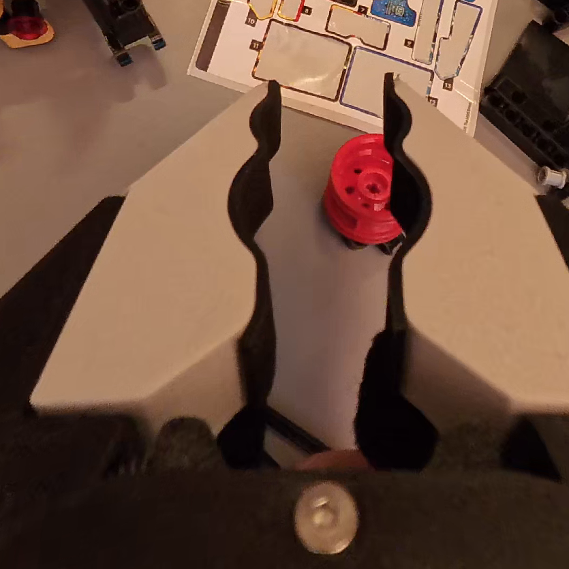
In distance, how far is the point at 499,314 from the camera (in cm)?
7.5

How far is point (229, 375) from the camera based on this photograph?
0.249 ft

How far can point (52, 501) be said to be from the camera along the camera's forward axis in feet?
0.209

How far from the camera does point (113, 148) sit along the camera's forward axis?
182mm

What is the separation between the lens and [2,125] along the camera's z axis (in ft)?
0.582
